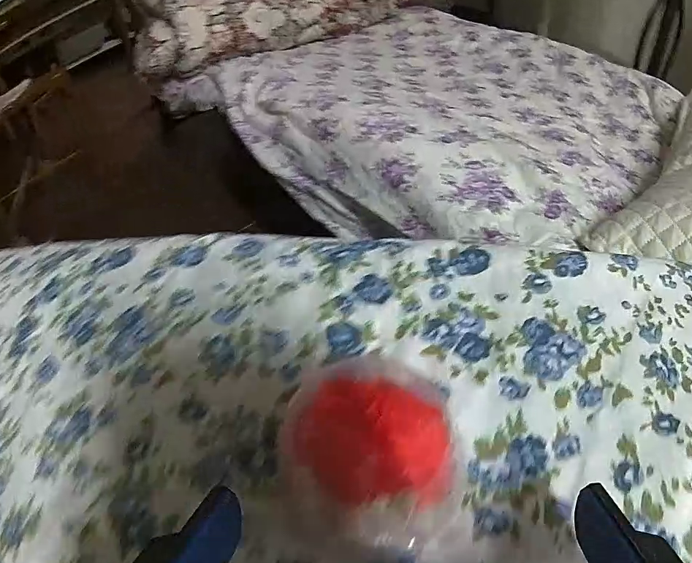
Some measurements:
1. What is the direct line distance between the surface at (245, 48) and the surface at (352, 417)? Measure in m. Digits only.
1.038
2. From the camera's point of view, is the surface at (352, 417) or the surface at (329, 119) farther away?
surface at (329, 119)
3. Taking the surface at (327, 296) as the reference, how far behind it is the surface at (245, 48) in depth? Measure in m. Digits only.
0.759
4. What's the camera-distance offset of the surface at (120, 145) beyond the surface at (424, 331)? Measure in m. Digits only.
1.315
